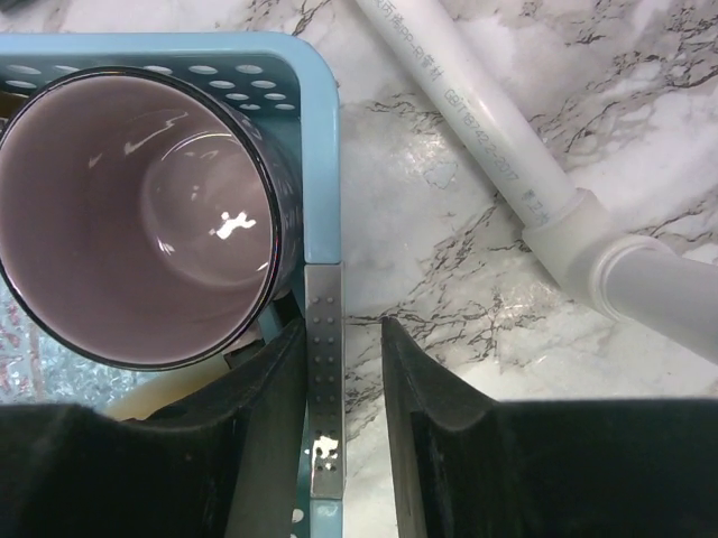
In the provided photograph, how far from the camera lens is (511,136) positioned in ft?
0.576

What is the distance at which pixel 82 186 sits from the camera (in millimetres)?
155

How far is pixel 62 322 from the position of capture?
13.8cm

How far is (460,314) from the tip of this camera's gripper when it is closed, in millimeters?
87

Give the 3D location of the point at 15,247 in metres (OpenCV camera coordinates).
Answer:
(-0.106, -0.008, 0.132)

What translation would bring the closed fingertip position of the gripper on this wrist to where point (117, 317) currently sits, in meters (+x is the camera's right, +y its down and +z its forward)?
(-0.080, -0.003, 0.004)

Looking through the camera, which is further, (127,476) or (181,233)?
(181,233)

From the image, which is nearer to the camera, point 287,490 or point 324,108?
point 287,490

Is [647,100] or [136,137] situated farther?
[647,100]

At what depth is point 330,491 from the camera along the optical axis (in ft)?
0.475

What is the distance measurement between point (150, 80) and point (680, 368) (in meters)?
0.256

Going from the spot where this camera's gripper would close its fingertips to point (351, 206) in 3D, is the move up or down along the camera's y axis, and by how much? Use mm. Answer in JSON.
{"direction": "up", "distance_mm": 51}

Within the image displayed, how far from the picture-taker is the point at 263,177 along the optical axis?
127 millimetres

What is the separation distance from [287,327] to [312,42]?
141mm

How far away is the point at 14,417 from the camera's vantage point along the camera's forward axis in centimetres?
3.4

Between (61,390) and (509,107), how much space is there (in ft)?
0.867

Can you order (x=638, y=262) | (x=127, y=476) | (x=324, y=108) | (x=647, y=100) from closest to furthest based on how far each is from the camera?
1. (x=127, y=476)
2. (x=324, y=108)
3. (x=638, y=262)
4. (x=647, y=100)

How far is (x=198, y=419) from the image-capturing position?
0.229 feet

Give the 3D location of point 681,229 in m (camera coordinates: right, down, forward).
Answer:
(0.150, -0.020, 0.204)

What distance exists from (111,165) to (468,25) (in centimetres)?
16.2

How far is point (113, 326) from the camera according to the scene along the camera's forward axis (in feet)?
0.488

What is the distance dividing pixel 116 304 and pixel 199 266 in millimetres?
52

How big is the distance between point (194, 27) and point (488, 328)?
0.661 feet

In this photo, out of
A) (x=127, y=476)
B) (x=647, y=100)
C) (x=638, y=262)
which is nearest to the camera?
(x=127, y=476)

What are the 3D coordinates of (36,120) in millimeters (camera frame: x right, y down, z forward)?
(-95, -44, 126)

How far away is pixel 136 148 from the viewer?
0.559 feet

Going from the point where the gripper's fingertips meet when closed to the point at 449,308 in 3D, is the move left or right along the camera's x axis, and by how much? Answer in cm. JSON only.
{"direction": "right", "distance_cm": 4.9}
